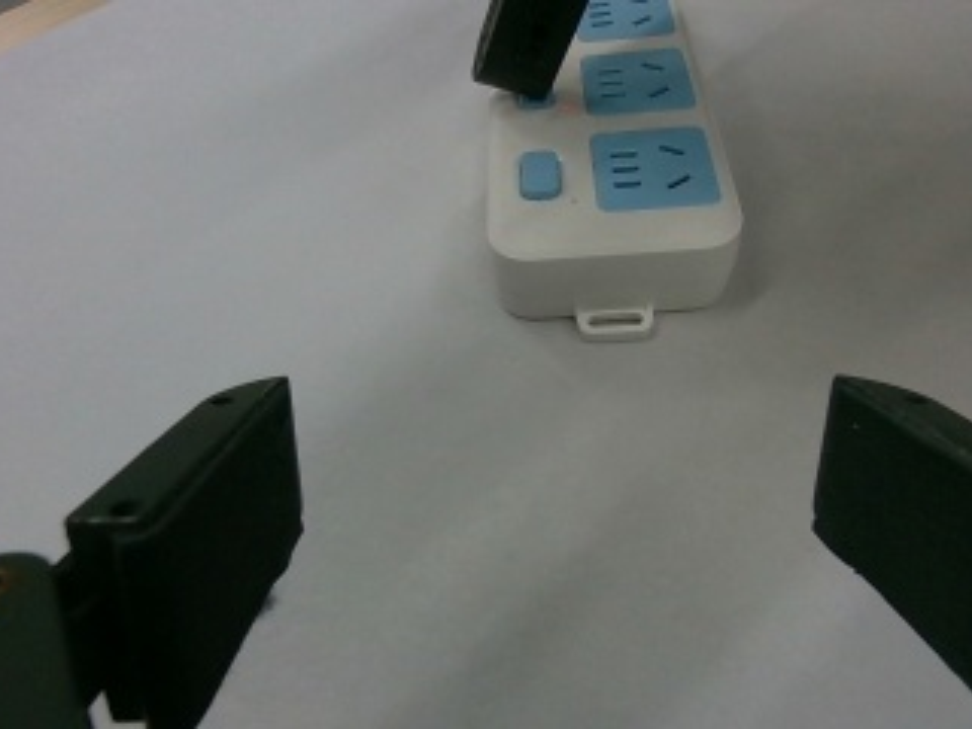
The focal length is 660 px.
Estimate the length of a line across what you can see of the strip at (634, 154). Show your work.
Physical size ~ 6.9 cm
Edge pixels: (488, 165), (721, 149)
Size in the image = sqrt((721 - 488)**2 + (165 - 149)**2) = 234 px
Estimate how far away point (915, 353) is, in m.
0.181
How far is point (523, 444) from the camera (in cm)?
17.7
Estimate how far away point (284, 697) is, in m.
0.147
